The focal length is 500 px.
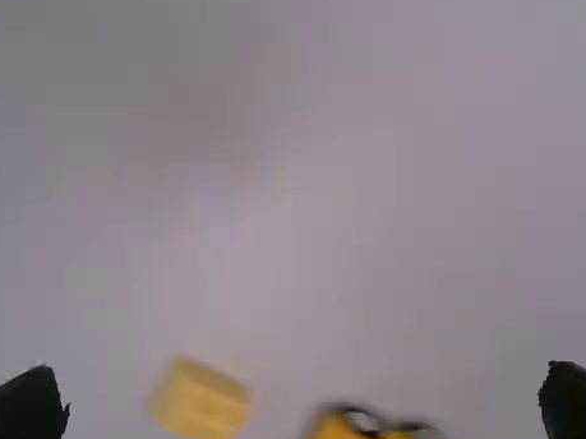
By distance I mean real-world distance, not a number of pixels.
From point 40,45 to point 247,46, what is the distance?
0.321 ft

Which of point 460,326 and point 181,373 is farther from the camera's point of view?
point 460,326

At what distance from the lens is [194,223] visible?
0.268 meters

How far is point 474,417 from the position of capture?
0.334 meters

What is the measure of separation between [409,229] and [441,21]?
0.117 m

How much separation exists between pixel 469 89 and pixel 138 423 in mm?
269

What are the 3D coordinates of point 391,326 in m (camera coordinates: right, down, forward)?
(0.060, 0.065, 0.305)

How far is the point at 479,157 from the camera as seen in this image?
29.0cm

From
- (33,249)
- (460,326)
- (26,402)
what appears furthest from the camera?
(460,326)

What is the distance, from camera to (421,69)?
27.1 cm

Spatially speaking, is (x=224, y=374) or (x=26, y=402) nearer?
(x=26, y=402)

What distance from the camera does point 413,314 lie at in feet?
1.005

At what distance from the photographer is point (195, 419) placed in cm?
28.6

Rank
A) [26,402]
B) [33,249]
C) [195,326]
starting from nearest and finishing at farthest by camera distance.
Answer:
[26,402], [33,249], [195,326]

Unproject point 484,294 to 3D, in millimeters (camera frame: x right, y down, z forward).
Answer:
(121, 47, 313)

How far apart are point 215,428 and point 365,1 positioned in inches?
9.82

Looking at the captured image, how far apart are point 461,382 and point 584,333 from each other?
9.3 cm

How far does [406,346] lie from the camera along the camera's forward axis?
0.311m

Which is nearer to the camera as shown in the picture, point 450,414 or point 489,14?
point 489,14

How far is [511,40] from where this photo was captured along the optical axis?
277 millimetres

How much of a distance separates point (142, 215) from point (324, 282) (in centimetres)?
10.8

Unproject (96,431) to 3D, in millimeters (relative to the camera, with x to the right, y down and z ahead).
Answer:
(-112, 121, 286)

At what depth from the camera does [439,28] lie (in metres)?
0.268
